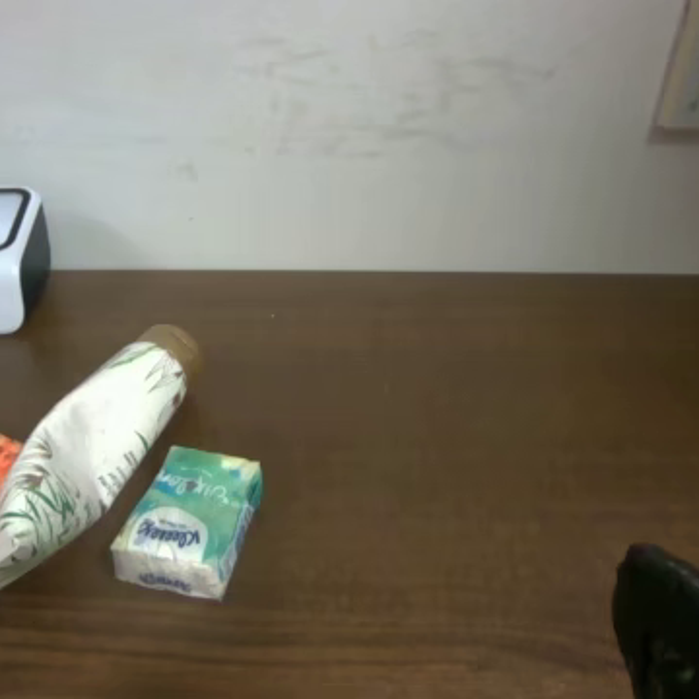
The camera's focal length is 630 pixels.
<question>Should the jaws be shifted right to match up with the green packet?
A. No
B. Yes</question>
<answer>A. No</answer>
<question>how much further does the gripper need to advance to be level with the green packet
A. 79.0 cm
B. 45.3 cm
C. 26.0 cm
D. 14.9 cm</question>
<answer>D. 14.9 cm</answer>
